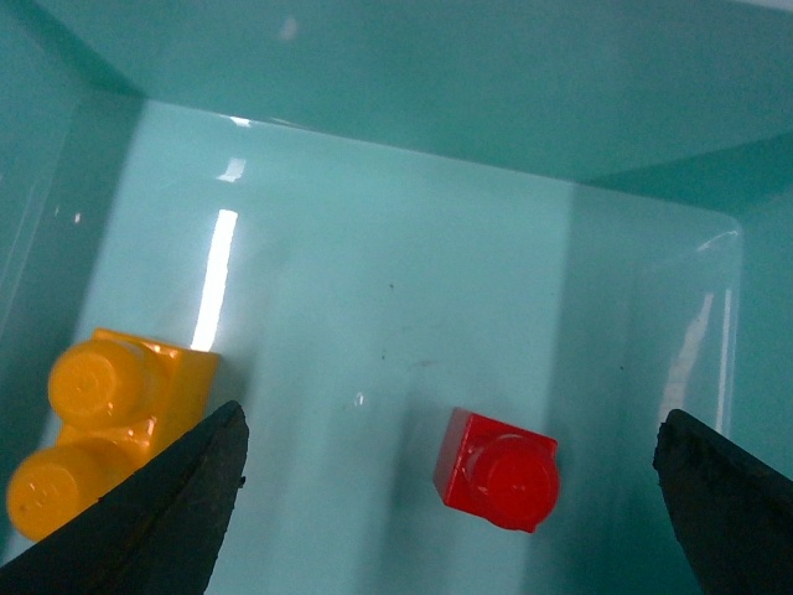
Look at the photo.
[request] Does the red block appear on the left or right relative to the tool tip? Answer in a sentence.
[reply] To grasp the red block, the jaws have to slide right.
